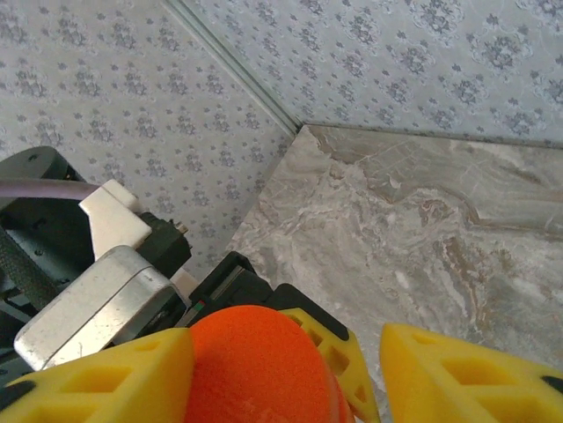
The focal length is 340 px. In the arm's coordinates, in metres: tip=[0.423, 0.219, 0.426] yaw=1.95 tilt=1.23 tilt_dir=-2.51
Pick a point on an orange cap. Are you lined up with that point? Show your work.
Orange cap: pixel (260, 372)
Spot straight below the gripper: (286, 342)
Offset right in the image ≈ -0.005 m
Offset up in the image ≈ -0.008 m
Image right, in the arm's axes = (cos(yaw), sin(yaw)) = (cos(1.95), sin(1.95)) = (-0.370, 0.929)
Image up, in the arm's axes = (-sin(yaw), cos(yaw)) = (-0.929, -0.370)
Move = offset right · image right + offset up · image up = -0.005 · (-0.370, 0.929) + (-0.008) · (-0.929, -0.370) = (0.009, -0.002) m
New position = tip + move = (0.423, 0.219) + (0.009, -0.002) = (0.432, 0.217) m
Distance to move = √(0.009² + (-0.002)²) = 0.009 m
Lined up (within 0.02 m)? 0.009 < 0.02, so yes
